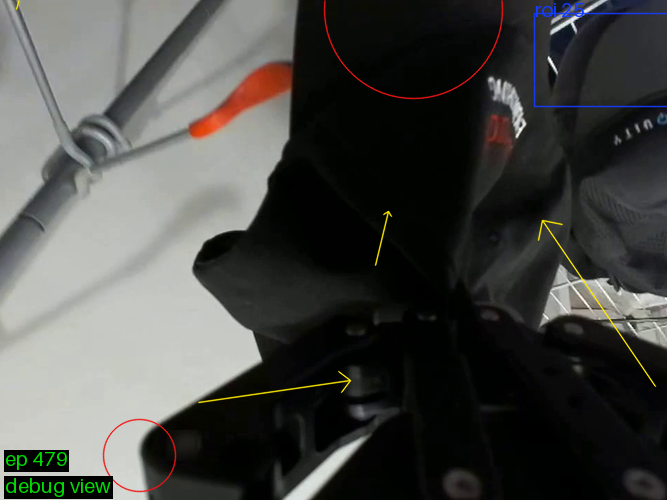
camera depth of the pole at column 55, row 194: 526 millimeters.
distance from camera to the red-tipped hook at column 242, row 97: 404 millimeters.
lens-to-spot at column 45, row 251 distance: 638 millimeters.
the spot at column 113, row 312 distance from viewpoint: 662 millimeters.
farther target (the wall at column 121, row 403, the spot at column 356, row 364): The wall at column 121, row 403.
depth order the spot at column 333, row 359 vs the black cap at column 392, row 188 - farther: The black cap at column 392, row 188.
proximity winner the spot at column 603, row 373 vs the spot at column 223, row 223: The spot at column 603, row 373.
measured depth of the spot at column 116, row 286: 678 millimeters.
